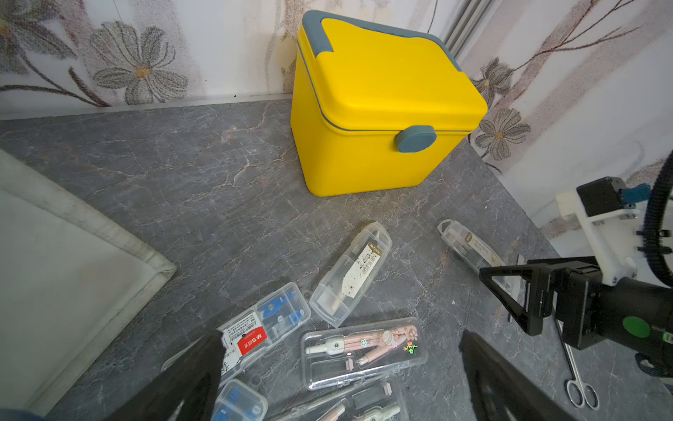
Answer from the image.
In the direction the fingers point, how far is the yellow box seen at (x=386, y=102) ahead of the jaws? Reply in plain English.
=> 6.8in or so.
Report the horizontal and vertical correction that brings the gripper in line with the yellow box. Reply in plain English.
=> 1.6in to the right and 2.8in up in the gripper's own frame.
